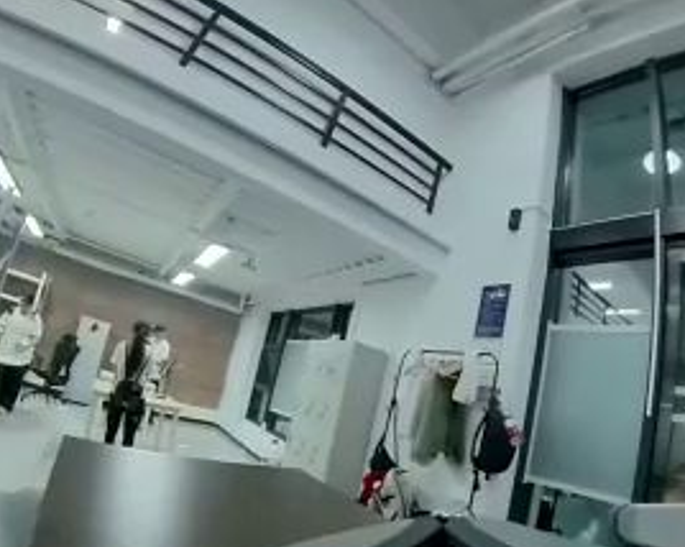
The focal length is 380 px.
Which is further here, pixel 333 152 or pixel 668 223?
pixel 333 152

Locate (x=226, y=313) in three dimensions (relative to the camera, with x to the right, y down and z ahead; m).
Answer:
(-2.216, 0.716, 7.462)

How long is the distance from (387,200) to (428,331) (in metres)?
1.26

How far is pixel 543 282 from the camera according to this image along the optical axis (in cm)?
291.8

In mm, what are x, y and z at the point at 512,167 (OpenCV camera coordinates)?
(1565, -1059, 3427)

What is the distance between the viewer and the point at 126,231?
18.205 feet

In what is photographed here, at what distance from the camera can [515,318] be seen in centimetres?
276.3

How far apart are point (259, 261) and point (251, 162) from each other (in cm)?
289.3

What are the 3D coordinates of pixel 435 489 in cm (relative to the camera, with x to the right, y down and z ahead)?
(67.9, 170.9, 268.7)

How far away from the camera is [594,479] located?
2.03 m

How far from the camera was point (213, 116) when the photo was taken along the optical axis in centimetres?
274.9

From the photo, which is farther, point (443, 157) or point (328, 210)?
point (443, 157)

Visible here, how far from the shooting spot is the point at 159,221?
489.2 cm

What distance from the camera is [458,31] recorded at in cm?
426.5

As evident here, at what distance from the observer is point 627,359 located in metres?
2.18

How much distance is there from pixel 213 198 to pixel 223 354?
4214 mm

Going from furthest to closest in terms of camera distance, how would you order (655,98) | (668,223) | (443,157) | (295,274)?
(295,274), (443,157), (655,98), (668,223)

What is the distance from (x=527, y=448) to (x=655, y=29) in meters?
4.03

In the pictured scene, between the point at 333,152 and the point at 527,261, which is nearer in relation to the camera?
the point at 527,261

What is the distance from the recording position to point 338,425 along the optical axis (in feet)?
11.56

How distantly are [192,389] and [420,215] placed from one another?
548.5 cm

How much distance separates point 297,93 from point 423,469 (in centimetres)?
342.3

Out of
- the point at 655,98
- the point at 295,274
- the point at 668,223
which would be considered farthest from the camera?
the point at 295,274
